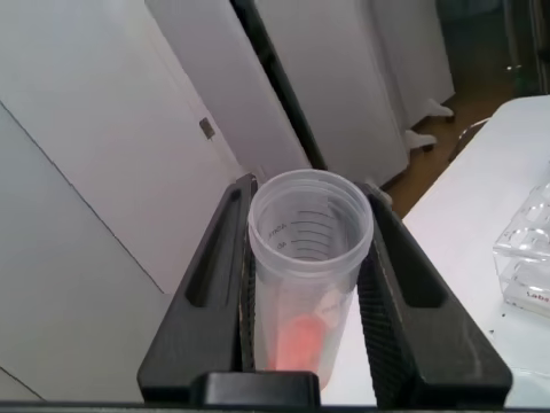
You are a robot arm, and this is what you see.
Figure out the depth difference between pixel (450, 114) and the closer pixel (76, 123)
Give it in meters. 1.235
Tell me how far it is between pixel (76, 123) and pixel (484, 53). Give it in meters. 2.212
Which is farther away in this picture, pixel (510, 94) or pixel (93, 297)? pixel (510, 94)
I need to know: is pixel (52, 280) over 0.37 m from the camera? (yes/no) yes
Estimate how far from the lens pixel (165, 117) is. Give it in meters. 0.811
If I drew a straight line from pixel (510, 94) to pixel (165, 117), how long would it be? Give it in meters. 1.881
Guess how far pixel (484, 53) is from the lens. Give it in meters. 2.134
